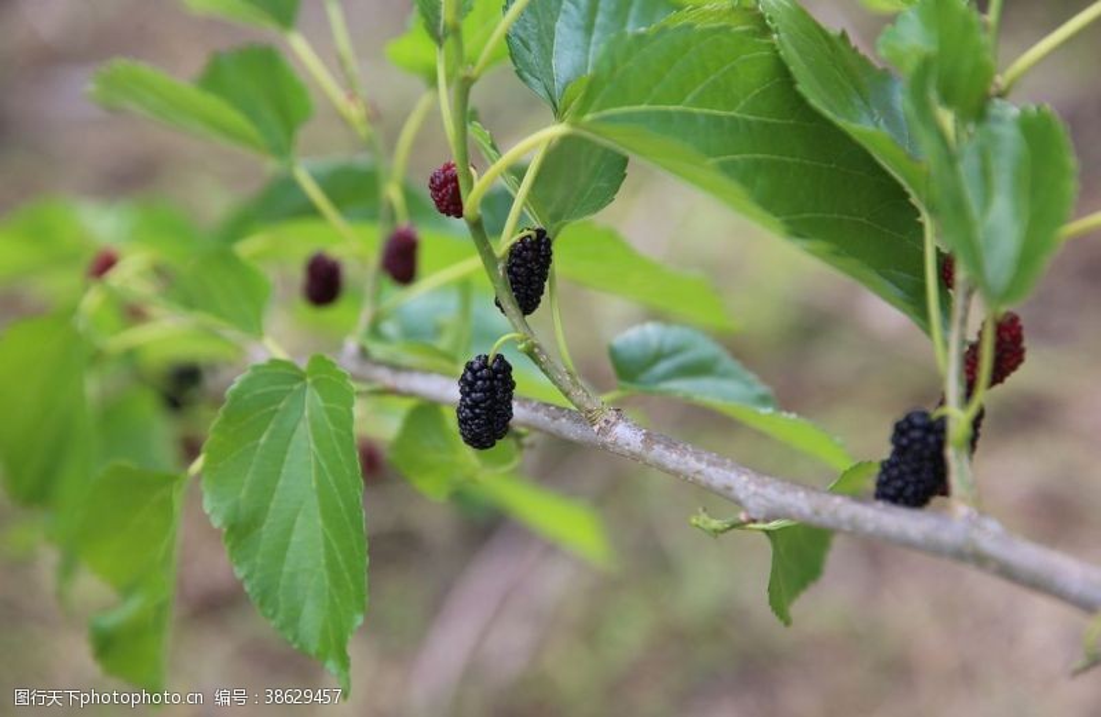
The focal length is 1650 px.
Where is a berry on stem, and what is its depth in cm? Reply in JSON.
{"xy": [485, 401], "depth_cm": 38.9}
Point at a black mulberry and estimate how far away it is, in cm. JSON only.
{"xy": [914, 463], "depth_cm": 34.4}
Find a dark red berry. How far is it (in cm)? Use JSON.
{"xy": [1001, 352], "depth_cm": 37.0}
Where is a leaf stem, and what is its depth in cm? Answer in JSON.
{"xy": [508, 163], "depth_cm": 35.8}
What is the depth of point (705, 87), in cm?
36.0
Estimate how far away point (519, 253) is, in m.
0.387
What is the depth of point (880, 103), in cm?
38.5
